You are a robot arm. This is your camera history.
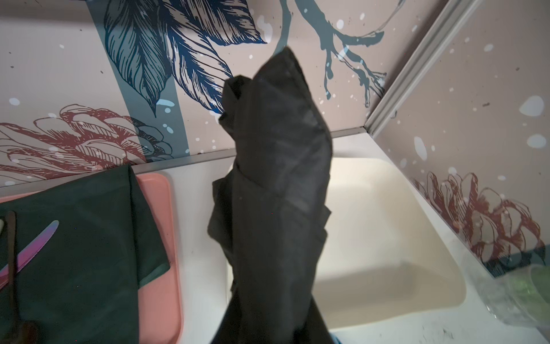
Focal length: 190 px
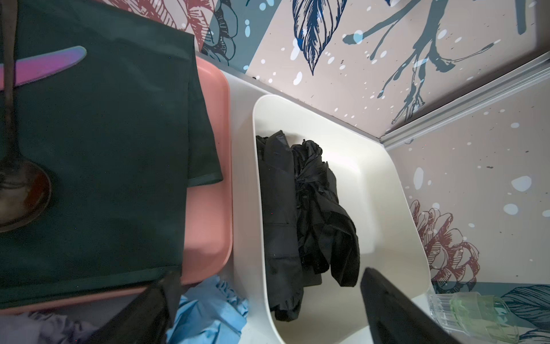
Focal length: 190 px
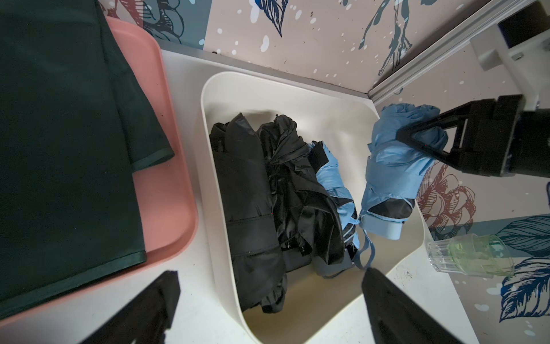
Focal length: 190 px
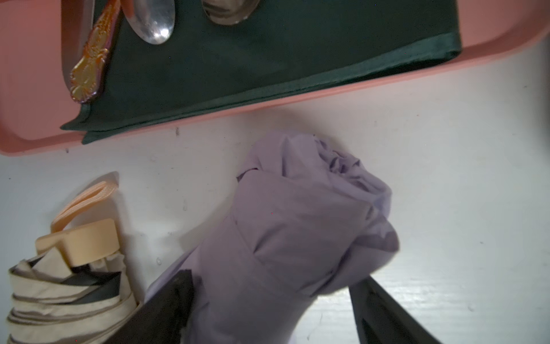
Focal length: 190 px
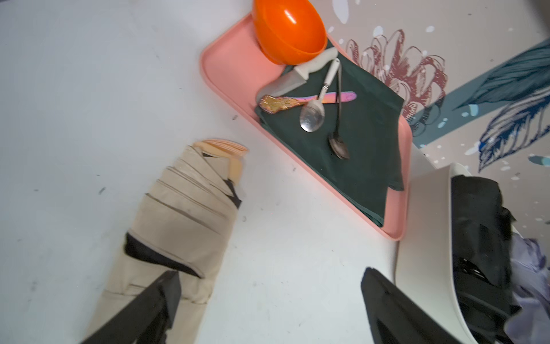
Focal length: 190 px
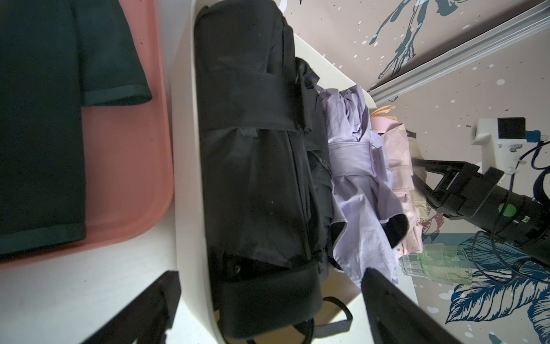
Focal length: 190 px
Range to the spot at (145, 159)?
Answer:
~14.9 centimetres
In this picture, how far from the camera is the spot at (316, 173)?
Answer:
~14.4 centimetres
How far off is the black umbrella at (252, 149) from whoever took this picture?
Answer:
~10.4 centimetres
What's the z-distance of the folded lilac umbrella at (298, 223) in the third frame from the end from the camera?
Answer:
~7.2 centimetres
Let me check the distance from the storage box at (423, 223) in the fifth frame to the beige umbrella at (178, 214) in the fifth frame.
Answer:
~33.5 centimetres
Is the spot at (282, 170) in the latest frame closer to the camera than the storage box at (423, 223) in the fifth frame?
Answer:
yep
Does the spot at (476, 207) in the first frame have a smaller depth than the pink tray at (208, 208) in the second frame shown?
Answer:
nope
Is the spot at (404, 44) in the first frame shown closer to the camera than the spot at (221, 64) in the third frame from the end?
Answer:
nope
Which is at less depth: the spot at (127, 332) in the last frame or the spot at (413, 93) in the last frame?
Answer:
the spot at (127, 332) in the last frame
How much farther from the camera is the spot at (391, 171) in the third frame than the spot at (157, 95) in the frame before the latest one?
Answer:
4.5 centimetres
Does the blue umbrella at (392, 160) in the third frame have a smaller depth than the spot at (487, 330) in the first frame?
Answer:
yep
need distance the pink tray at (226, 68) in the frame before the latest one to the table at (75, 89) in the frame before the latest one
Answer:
~15.1 centimetres
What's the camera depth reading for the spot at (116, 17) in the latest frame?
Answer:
~14.8 centimetres
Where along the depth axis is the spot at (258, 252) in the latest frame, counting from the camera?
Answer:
~9.1 centimetres
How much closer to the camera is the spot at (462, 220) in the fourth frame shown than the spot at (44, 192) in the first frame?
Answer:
18.7 centimetres
